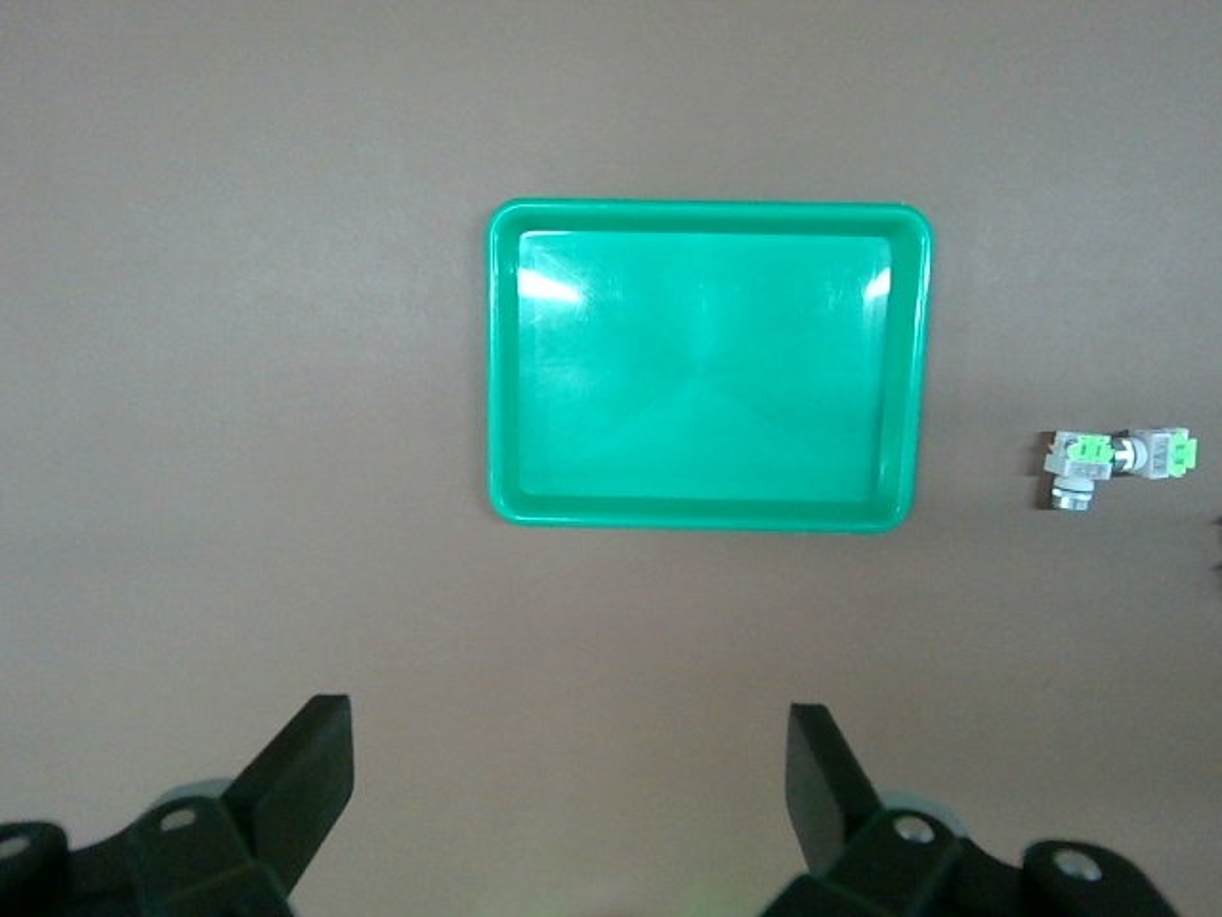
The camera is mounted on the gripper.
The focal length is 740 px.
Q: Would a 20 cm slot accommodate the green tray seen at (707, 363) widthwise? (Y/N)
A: N
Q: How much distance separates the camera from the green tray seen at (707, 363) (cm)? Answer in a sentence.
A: The estimated depth of the green tray seen at (707, 363) from the camera is 59.4 cm.
